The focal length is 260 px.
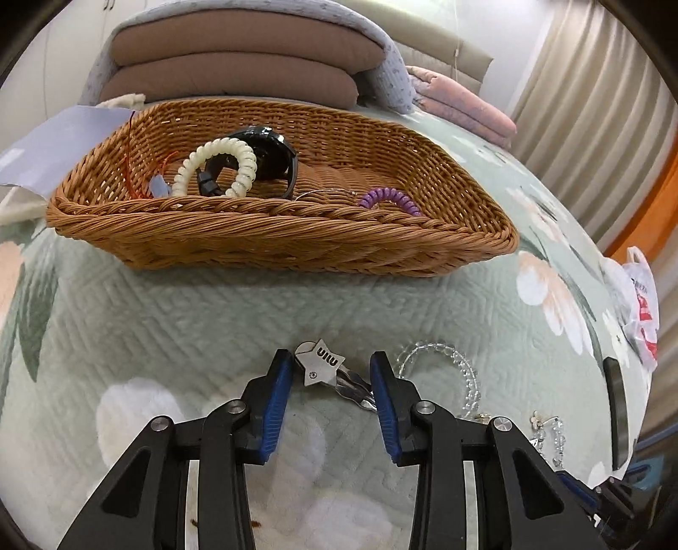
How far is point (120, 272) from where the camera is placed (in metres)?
0.123

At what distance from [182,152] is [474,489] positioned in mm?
338

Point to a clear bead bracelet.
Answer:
(458, 372)

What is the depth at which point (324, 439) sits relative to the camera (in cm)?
10.4

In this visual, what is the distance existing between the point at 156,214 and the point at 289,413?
0.099m

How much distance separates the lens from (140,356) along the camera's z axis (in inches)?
3.97

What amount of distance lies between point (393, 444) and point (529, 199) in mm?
700

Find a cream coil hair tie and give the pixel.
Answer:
(220, 167)

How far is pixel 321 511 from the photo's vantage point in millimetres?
83

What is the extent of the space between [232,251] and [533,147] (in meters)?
2.215

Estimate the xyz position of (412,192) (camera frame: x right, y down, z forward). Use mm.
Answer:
(77, -95, 236)

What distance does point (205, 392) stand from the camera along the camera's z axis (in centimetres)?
10.3

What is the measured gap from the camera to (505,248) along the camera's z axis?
0.132m

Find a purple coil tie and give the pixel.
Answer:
[390,199]

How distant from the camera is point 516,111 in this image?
138.6 centimetres

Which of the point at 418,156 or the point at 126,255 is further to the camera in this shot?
the point at 418,156

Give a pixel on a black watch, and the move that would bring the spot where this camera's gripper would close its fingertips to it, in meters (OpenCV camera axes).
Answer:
(271,152), offset (-0.039, -0.121, 0.016)

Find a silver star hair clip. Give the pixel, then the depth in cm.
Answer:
(324,368), 11.5 cm

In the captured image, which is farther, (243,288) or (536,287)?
(536,287)

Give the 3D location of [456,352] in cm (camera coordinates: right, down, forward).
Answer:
(7.8, 4.0, 15.1)

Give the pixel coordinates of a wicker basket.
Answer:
[263,241]

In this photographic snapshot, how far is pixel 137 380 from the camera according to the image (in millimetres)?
93
